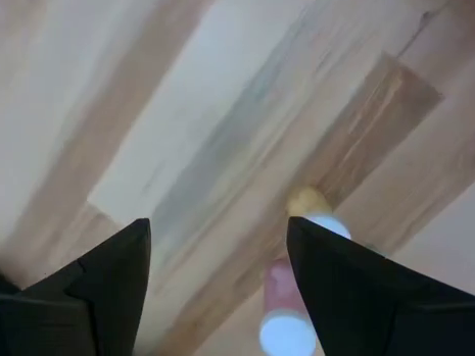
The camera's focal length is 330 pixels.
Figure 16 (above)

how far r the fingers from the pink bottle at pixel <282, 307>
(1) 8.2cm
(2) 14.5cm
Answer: (1) 8.2cm
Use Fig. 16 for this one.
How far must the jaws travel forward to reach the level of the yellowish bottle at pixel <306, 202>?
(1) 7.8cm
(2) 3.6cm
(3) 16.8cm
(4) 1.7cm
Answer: (1) 7.8cm
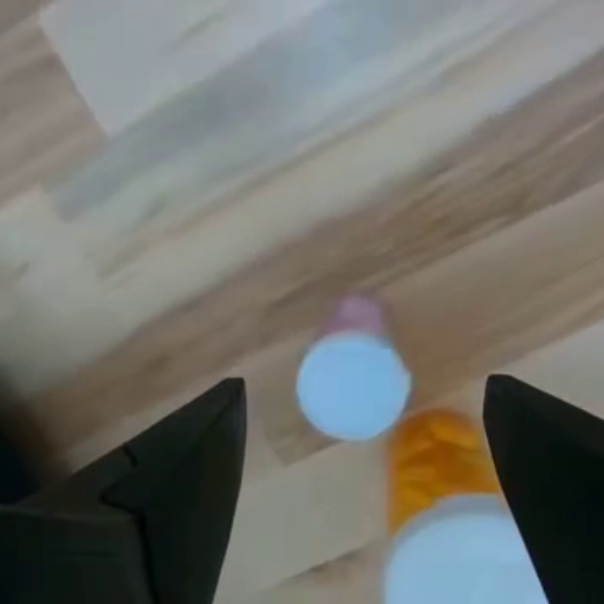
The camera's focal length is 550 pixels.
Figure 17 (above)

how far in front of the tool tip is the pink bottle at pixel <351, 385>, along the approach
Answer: 2.0cm
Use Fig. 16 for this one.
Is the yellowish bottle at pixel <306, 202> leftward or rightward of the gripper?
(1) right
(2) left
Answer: (1) right
